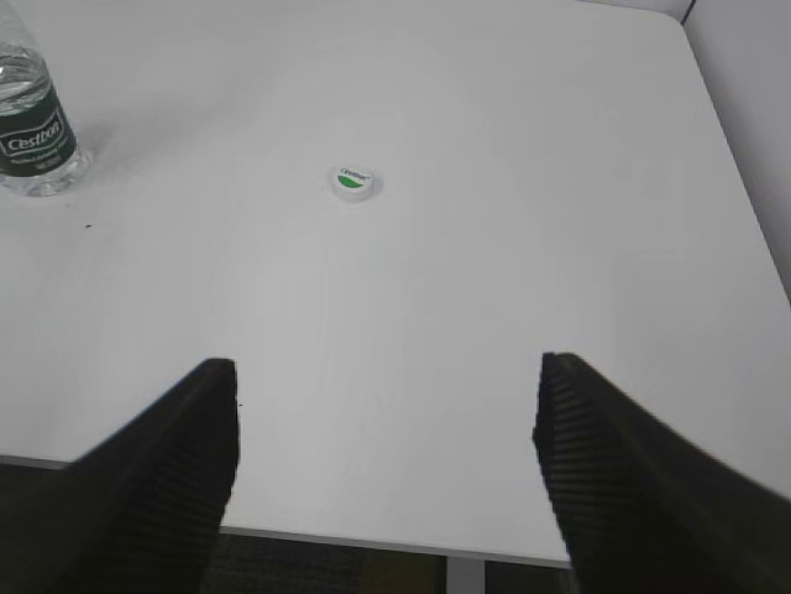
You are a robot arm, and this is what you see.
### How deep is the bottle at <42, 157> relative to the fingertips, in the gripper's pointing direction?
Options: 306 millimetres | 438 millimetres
306 millimetres

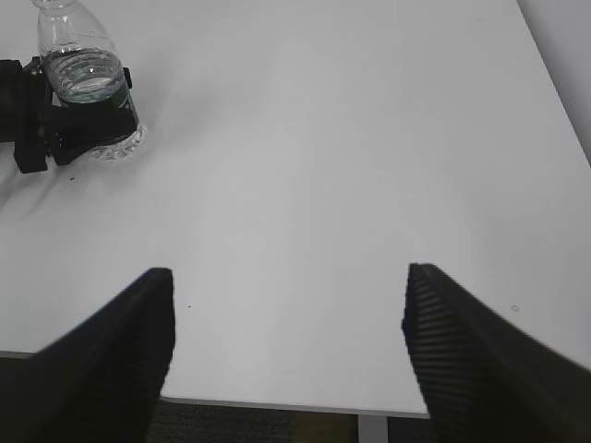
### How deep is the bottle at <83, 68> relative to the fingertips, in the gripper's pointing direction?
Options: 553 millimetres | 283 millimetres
283 millimetres

